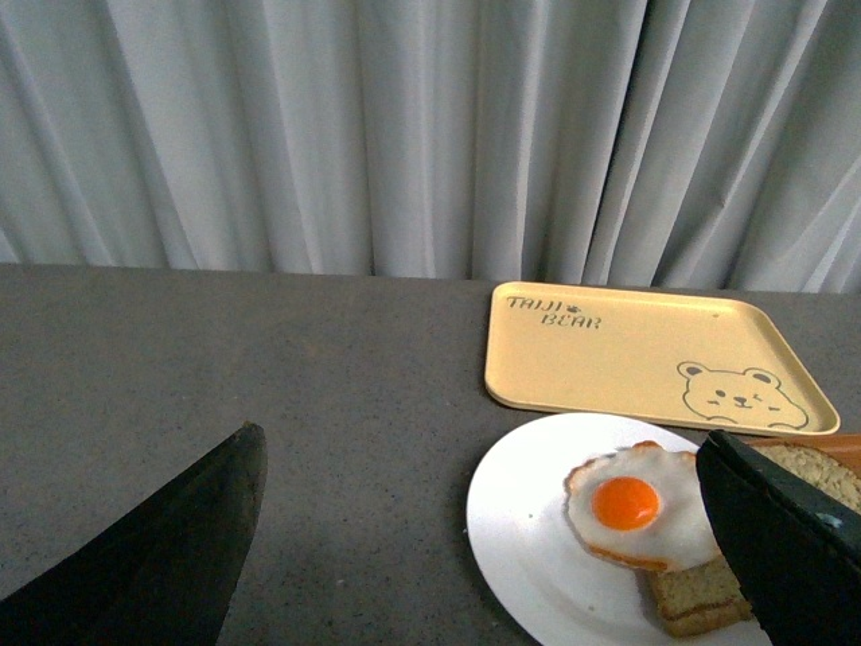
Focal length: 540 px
Would a small leftward step of the gripper, as seen by the wrist camera, shrink its side-to-side gap to the fried egg at (635, 498)?
no
If you swept your gaze across the photo from one side edge to the other, which edge, left or right, should you start from to reach the plate at (567, 595) as late as possible?
left
Suppose the lens faces north horizontally: is the plate at (567, 595) more to the east or west of the image centre?
east
